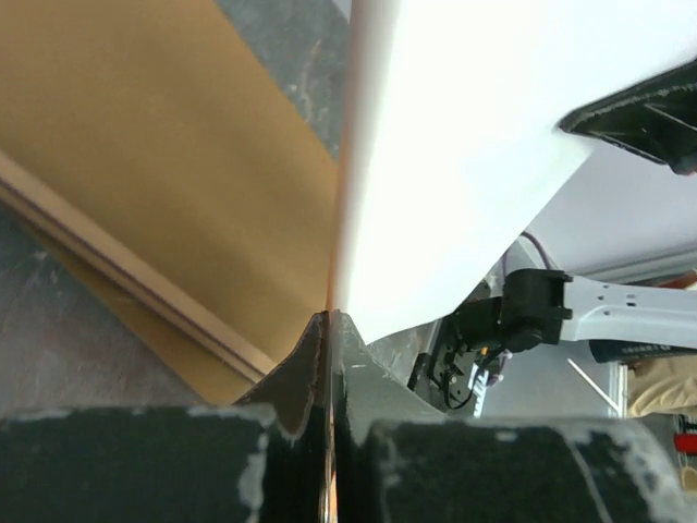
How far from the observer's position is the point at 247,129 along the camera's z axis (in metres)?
0.484

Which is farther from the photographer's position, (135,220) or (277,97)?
(277,97)

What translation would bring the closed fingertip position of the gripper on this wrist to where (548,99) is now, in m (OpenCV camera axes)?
(0.095, -0.092, 0.065)

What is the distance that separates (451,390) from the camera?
0.593 meters

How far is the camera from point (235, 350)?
0.387m

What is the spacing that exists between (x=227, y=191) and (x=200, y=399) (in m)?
0.191

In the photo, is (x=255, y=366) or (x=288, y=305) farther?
(x=288, y=305)

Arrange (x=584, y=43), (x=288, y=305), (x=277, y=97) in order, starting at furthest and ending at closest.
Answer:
(x=277, y=97)
(x=288, y=305)
(x=584, y=43)

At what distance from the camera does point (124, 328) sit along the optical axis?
1.164 feet

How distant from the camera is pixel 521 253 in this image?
32.80 inches

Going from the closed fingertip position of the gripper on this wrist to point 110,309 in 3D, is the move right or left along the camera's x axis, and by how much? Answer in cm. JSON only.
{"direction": "left", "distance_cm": 17.4}

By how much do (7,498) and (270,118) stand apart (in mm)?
515

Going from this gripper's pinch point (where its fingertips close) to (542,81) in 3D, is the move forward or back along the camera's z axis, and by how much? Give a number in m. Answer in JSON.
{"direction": "forward", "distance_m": 0.054}

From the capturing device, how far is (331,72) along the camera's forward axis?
60.5 centimetres

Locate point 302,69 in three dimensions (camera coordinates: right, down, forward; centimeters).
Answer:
(-5.6, -23.2, 56.7)

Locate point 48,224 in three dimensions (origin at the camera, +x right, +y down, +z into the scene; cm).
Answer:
(-20.4, -2.5, 31.3)

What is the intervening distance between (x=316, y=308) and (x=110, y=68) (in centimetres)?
28.8

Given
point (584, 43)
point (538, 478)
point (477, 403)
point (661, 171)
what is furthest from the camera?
point (661, 171)

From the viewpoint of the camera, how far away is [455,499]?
3.0cm

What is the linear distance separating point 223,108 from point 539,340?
0.422 m

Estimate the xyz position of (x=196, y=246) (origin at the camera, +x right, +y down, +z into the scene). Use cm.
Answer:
(-13.3, -1.3, 41.0)

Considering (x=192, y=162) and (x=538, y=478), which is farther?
(x=192, y=162)

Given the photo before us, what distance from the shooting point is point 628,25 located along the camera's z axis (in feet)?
0.645

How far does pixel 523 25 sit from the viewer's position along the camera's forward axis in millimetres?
176

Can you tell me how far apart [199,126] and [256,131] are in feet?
0.215

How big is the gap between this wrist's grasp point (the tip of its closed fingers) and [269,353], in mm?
300
